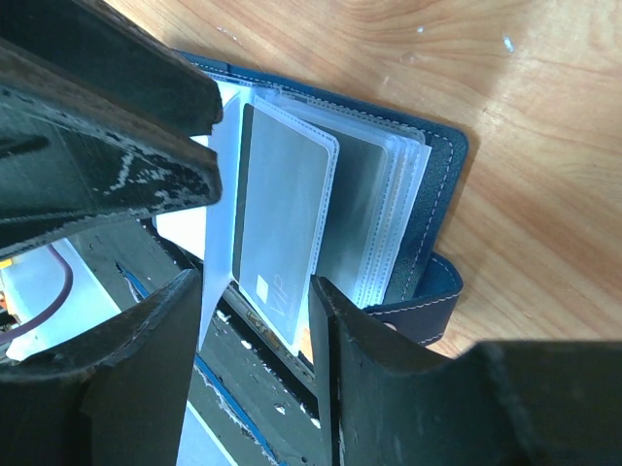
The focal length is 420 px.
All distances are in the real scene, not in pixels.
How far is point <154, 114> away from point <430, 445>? The distance from point <154, 114> to point <430, 445> is 3.5 inches.
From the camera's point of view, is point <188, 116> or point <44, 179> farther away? Between point <44, 179> and point <188, 116>, the object deeper in the scene is point <188, 116>.
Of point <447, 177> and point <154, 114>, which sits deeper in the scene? As for point <447, 177> and point <154, 114>, the farther away is point <447, 177>.
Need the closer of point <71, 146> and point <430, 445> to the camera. Looking at point <71, 146> and point <430, 445>, the camera sits closer to point <430, 445>.
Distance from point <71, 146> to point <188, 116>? The distance separating point <188, 116> and point <71, 146> is roughly 1.4 inches.
